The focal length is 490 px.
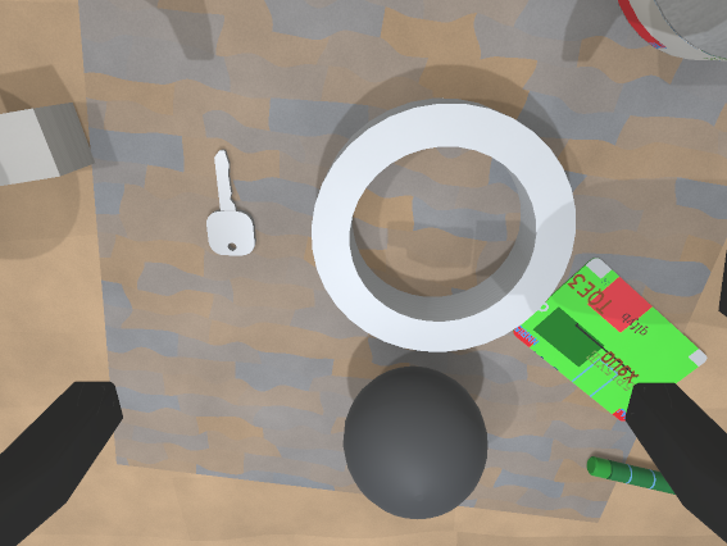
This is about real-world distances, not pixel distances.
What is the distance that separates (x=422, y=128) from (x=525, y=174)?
0.144 ft

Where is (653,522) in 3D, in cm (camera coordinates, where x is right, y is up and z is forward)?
(17.4, -14.9, 29.7)

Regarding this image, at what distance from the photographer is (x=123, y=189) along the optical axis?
22.2cm

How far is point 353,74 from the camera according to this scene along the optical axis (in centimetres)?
20.0

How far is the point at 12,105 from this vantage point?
211 millimetres

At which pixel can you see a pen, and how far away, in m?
[627,474], 0.269 m

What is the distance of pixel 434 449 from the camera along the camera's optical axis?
200 millimetres

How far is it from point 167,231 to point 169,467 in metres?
0.146

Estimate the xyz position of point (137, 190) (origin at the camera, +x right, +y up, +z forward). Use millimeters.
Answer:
(-101, 37, 222)

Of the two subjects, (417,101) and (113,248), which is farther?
(113,248)

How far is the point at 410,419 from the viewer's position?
204mm

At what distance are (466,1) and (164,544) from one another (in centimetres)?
34.8

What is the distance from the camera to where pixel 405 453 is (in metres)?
0.200

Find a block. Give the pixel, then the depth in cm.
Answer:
[33, 144], 18.9 cm

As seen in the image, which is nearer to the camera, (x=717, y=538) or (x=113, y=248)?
(x=113, y=248)

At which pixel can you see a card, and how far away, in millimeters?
(608, 337), 244 millimeters

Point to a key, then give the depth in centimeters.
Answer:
[228, 217], 22.2 centimeters

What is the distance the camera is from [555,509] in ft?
0.963

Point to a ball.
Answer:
(416, 442)

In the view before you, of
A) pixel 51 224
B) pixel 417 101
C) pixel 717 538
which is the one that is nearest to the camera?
pixel 417 101

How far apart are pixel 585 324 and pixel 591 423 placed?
63mm

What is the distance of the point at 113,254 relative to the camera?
0.236 m
